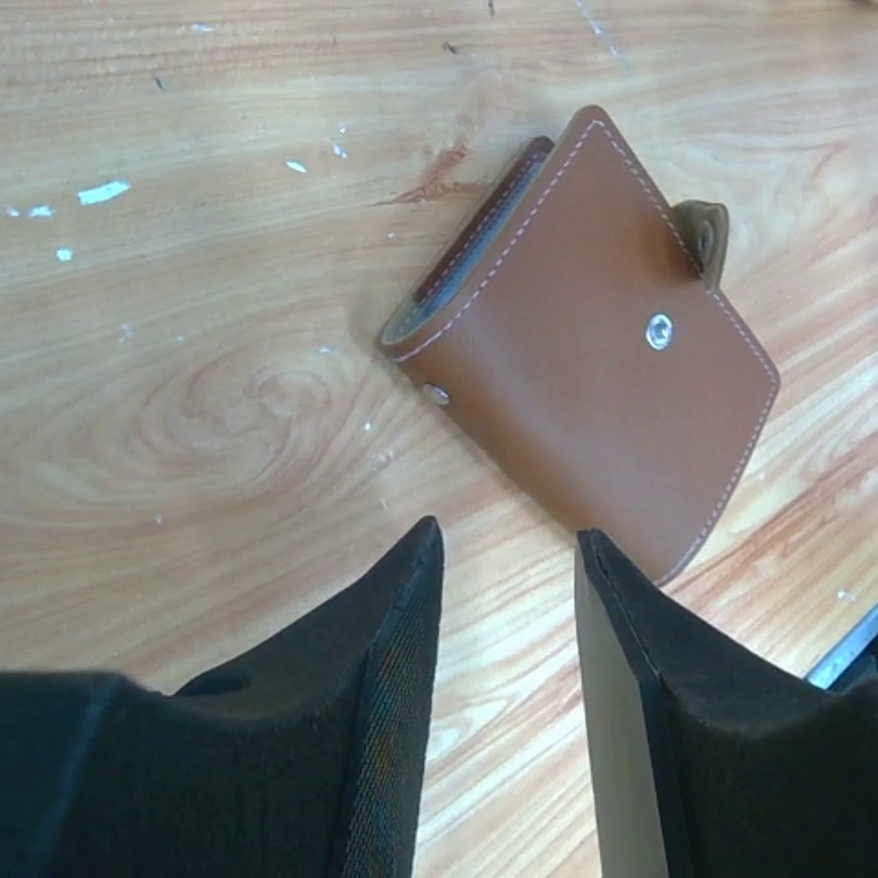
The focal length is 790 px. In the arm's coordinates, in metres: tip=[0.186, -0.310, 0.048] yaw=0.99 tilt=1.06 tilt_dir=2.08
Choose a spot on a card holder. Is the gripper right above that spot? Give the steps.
Card holder: pixel (567, 333)
Where the gripper would land: (395, 525)
Error right in the picture ≈ 0.030 m
Error up in the picture ≈ 0.045 m
Picture right, in the arm's axes = (cos(yaw), sin(yaw)) = (cos(0.99), sin(0.99)) = (0.549, 0.836)
Picture up, in the arm's axes = (-sin(yaw), cos(yaw)) = (-0.836, 0.549)
Move = error right × picture right + error up × picture up = 0.030 × (0.549, 0.836) + 0.045 × (-0.836, 0.549) = (-0.021, 0.050) m
Goal = tip + move = (0.186, -0.310) + (-0.021, 0.050) = (0.165, -0.260) m
Distance to move = √((-0.021)² + 0.050²) = 0.054 m
Lined up (within 0.02 m)? 0.054 ≥ 0.02, so no
